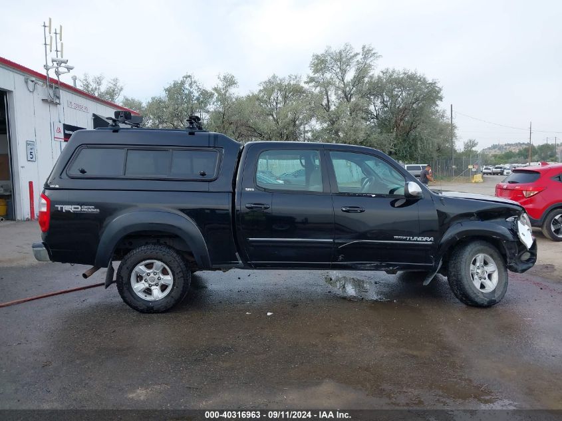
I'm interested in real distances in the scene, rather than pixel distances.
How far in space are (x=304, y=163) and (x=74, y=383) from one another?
312 cm

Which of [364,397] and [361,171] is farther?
[361,171]

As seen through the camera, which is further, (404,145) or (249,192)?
(404,145)

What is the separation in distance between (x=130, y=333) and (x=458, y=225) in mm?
3745

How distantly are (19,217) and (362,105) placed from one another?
97.6ft

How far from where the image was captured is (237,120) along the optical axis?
33188 millimetres

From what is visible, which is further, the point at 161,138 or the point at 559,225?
the point at 559,225

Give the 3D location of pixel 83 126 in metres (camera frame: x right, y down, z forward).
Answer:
(-7.18, -3.07, 15.29)

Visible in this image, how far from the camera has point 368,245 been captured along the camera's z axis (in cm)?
475

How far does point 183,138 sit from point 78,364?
2.54 meters

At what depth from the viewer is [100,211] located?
4.55 meters

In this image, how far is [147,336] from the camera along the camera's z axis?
4.18 m

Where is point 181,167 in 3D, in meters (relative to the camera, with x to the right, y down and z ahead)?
(-1.12, -0.49, 4.76)

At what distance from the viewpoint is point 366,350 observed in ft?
12.7

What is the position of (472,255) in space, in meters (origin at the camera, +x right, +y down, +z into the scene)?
(2.23, 0.53, 4.90)

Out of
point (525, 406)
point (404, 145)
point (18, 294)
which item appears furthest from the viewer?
point (404, 145)

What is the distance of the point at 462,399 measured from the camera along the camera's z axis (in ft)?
10.0

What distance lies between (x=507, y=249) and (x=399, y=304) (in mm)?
1417

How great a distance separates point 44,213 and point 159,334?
1.87m

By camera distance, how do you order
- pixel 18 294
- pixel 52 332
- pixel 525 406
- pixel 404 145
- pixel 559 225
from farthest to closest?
pixel 404 145, pixel 559 225, pixel 18 294, pixel 52 332, pixel 525 406

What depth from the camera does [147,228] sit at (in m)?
4.54

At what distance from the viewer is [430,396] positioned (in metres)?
3.11

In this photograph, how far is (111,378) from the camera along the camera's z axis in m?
3.35
